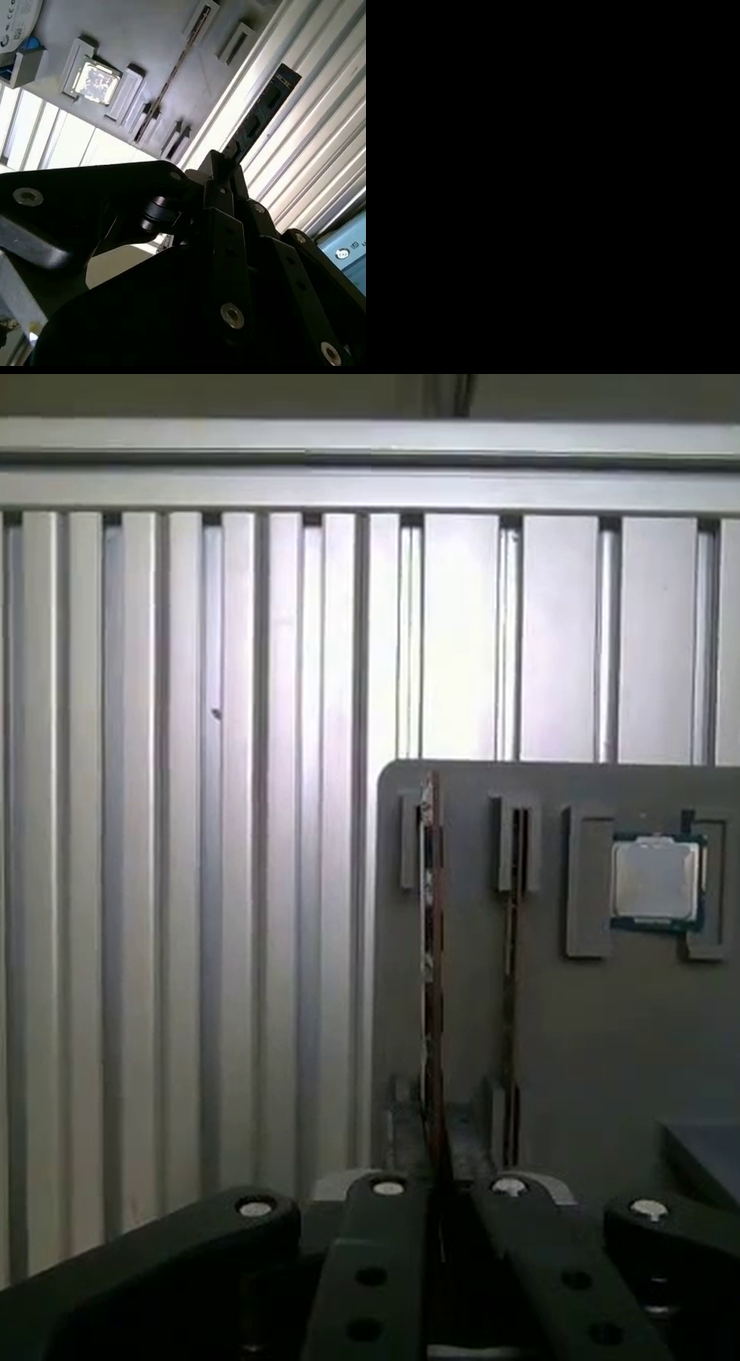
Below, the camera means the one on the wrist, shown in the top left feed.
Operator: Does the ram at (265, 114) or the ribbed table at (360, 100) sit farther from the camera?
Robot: ribbed table
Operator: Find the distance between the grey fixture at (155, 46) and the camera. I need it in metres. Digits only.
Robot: 0.273
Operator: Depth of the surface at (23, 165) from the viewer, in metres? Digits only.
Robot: 0.354
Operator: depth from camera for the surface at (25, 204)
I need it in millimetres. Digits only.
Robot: 74
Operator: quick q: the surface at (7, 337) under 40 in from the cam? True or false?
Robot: false
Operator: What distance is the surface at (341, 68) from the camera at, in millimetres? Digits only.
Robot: 277
